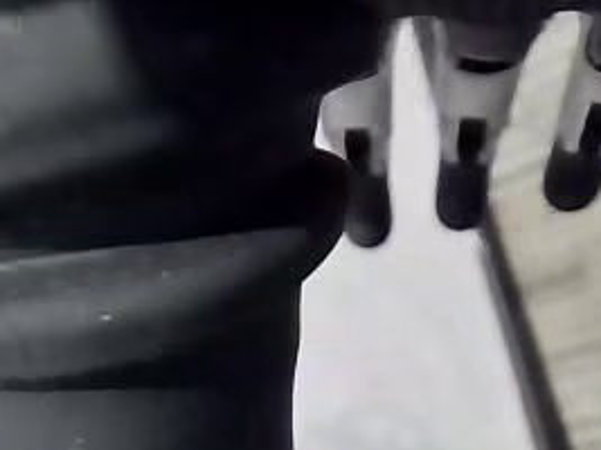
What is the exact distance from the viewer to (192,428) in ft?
0.225

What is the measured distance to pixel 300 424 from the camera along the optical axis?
1.238ft

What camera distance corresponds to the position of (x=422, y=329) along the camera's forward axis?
509 millimetres

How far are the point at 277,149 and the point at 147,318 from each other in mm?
18

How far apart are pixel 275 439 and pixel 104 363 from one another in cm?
2.5

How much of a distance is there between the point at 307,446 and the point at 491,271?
0.334 metres

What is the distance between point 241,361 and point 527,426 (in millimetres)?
574

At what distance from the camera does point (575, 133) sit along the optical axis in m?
0.146

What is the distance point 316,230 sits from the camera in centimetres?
6.6

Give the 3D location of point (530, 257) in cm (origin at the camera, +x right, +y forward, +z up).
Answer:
(22.3, 64.4, -3.1)

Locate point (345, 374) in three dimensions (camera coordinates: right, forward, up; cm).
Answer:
(2.7, 42.1, -9.4)

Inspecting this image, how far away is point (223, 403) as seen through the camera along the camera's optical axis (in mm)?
70

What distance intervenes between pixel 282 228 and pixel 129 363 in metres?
0.018

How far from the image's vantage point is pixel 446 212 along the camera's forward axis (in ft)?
0.631

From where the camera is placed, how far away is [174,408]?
67 millimetres

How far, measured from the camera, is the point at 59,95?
0.157 feet

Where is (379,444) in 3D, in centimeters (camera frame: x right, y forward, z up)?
(4.8, 42.0, -13.9)

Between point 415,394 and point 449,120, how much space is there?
13.96 inches
